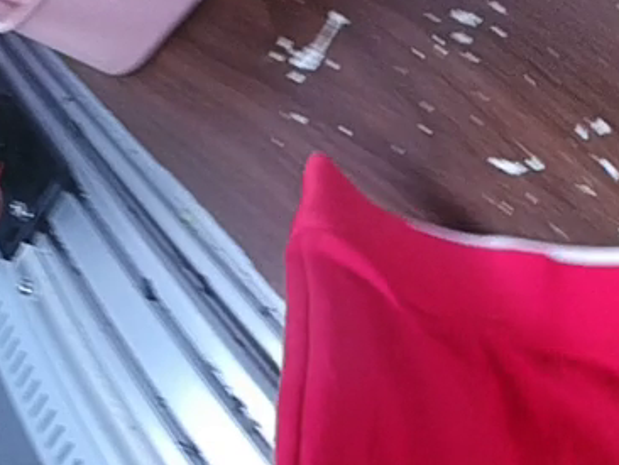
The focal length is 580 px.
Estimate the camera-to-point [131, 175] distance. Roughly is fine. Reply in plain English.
Roughly 286 mm.
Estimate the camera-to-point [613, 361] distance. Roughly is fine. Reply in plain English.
Roughly 157 mm.
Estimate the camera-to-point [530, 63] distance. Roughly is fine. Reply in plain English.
Roughly 202 mm.
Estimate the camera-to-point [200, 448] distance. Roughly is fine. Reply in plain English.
Roughly 225 mm.
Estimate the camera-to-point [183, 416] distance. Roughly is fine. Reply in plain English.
Roughly 233 mm.
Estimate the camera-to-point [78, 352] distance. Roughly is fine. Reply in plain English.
Roughly 272 mm.
